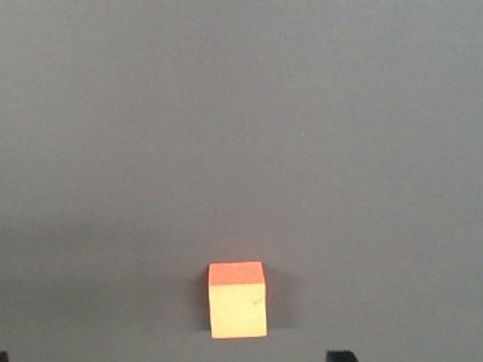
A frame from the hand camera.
What's the grasp width for the orange block?
Answer: 2.3 in
